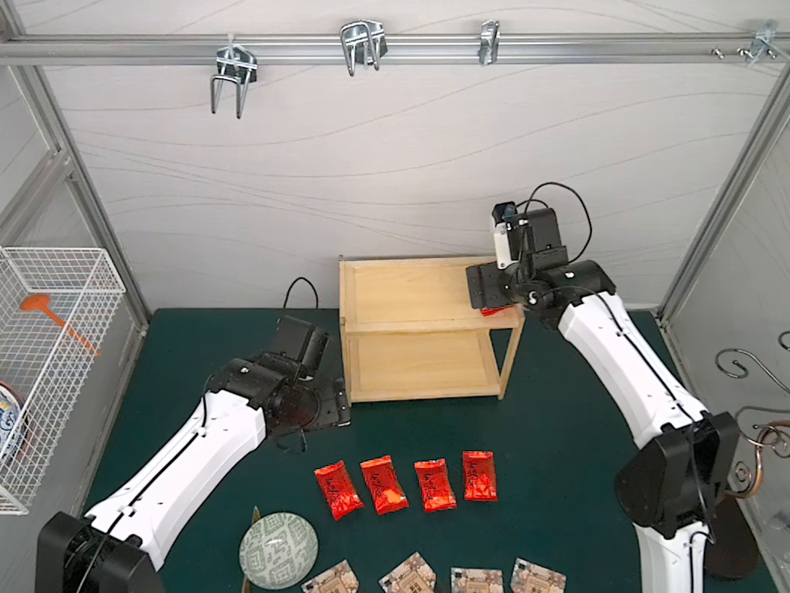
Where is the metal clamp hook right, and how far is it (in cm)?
(765, 44), 78.0 cm
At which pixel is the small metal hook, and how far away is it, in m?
(489, 49), 0.796 m
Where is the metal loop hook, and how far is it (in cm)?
(364, 37), 77.9 cm
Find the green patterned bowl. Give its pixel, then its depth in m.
(277, 551), 0.883 m
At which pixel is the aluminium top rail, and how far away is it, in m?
(396, 48), 0.800 m
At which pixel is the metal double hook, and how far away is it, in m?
(235, 62), 0.799 m
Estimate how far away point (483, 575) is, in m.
0.867
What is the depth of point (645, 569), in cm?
63.1
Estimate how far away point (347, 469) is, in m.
0.971
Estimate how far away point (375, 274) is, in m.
1.015
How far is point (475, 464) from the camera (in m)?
0.980
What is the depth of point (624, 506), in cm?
61.1
